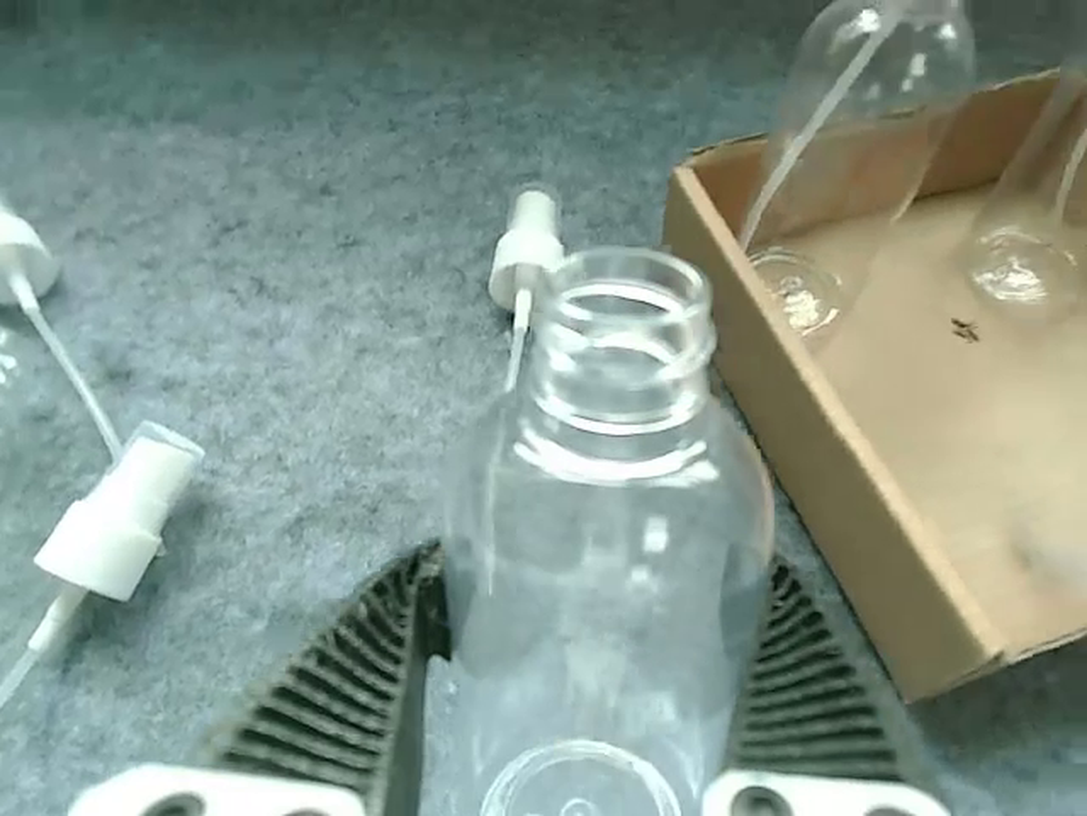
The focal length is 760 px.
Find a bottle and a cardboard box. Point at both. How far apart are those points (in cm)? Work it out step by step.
Bottle: at (851, 160), depth ≈ 19.4 cm
Cardboard box: at (926, 446), depth ≈ 22.6 cm
Gap in the image plane ≈ 8.1 cm
Depth gap = 22.6 - 19.4 = 3.2 cm
Distance = √(gap in the image plane² + depth gap²) = √(8.1² + 3.2²) = 8.7 cm
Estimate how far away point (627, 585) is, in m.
0.095
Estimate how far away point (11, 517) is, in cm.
20.9
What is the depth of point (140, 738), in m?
0.180
